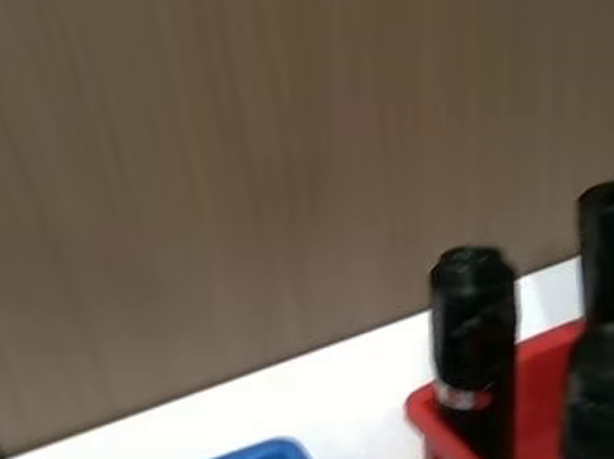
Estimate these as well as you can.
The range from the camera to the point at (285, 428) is 18.9 in.
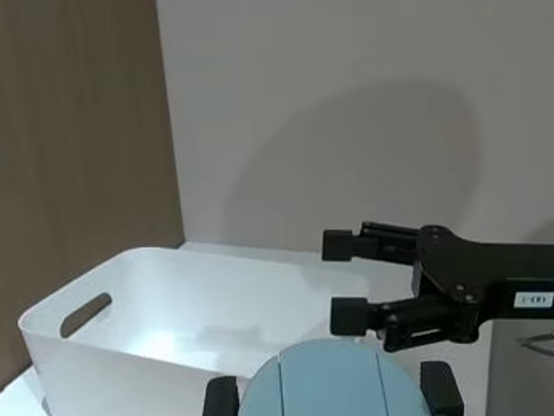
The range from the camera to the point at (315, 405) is 6.5 in.
